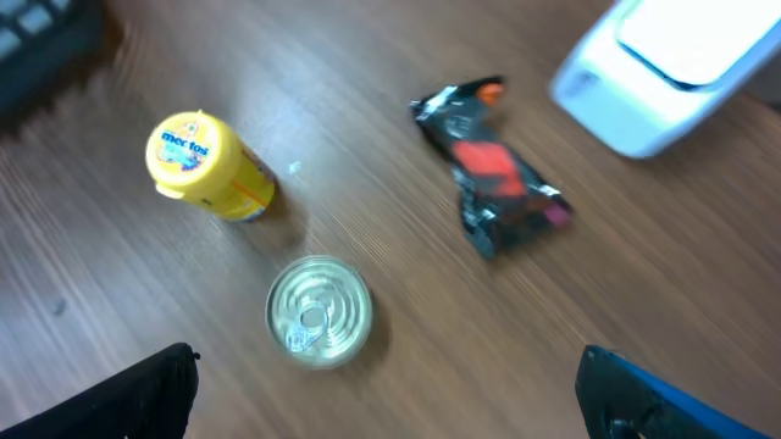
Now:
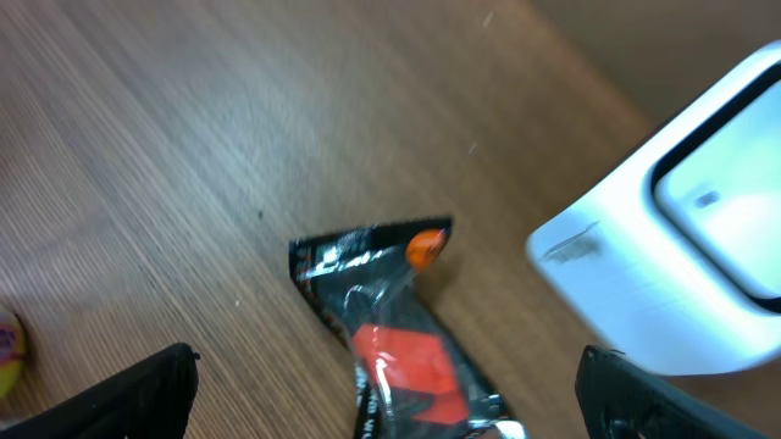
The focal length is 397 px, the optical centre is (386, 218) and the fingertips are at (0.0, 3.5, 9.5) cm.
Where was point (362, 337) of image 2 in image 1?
[458, 147]
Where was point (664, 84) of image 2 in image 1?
out of view
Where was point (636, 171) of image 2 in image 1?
[605, 21]
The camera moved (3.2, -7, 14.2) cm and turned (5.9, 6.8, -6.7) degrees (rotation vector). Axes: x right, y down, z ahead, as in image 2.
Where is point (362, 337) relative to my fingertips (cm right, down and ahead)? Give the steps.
Same point in image 1: (458, 147)
Lens distortion: small
Without the rotation = (458, 147) rotated by (-5.9, -6.8, 6.7) degrees = (415, 195)
Parallax in y = 195 - 337 = -142 px
Pixels from centre = 195 - 218 = -23 px
Depth = (focal length * move down - pixels from centre * move ahead) / parallax = (397 * (-7) - (-23) * 14.2) / (-142) = (-2779 - (-326.6)) / (-142) = -2452.4 / (-142) = 17.3 cm
Right of the camera = (x - centre x) * depth / focal length = (362 - 386) * 17.3 / 397 = -1.0 cm
Down from the camera = (y - centre y) * depth / focal length = (337 - 218) * 17.3 / 397 = 5.2 cm
Offset = (right, down, depth) - fingertips = (-1.0, 5.2, 17.3) - (0.0, 3.5, 9.5) = (-1.0, 1.7, 7.8) cm
If I closed now, would that point be between the fingertips? no
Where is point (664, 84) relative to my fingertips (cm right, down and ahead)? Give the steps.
Same point in image 1: out of view, so can't triangulate
Depth ≈ 23.5 cm
Right of the camera ≈ 16.6 cm
Down from the camera ≈ -8.0 cm
Offset = (right, down, depth) - fingertips = (16.6, -8.0, 23.5) - (0.0, 3.5, 9.5) = (16.6, -11.5, 14.0) cm
If I closed now, would that point be between the fingertips? no
